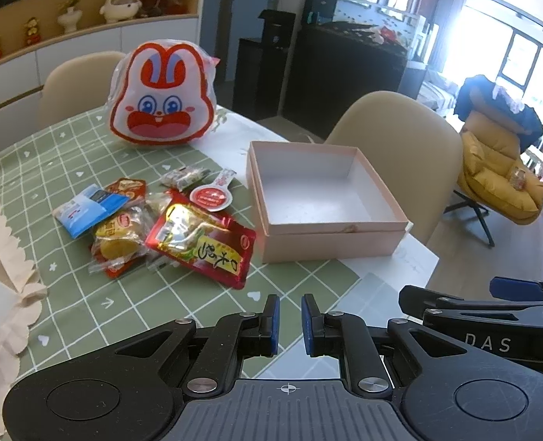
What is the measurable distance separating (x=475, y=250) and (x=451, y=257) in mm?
289

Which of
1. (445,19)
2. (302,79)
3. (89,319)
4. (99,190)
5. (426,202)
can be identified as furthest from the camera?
(445,19)

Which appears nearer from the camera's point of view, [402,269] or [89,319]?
[89,319]

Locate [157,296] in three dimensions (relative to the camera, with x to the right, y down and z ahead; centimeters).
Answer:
(-13.3, 8.6, 31.0)

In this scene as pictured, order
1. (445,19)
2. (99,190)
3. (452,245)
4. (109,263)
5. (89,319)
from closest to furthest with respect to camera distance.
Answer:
(89,319) → (109,263) → (99,190) → (452,245) → (445,19)

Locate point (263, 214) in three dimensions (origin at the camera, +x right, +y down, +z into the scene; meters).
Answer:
(-0.010, -0.007, 0.350)

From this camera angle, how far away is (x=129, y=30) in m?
1.033

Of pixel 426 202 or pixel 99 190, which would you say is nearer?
pixel 99 190

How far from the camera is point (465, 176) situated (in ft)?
4.857

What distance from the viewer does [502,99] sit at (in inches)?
57.93

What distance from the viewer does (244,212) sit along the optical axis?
428mm

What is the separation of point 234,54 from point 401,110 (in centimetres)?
268.4

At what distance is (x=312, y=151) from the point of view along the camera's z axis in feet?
1.605

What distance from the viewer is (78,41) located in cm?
88.9

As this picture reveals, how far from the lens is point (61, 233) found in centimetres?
34.8

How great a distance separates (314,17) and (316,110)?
81.9 cm

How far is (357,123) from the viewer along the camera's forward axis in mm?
792

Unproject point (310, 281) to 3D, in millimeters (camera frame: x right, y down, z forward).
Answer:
(48, 75, 354)

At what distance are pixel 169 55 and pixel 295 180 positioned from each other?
0.323 metres

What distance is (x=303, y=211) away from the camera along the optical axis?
1.473ft

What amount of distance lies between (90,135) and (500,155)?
2.352 metres

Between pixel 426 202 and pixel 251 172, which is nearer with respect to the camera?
pixel 251 172

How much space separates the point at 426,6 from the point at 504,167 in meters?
3.030
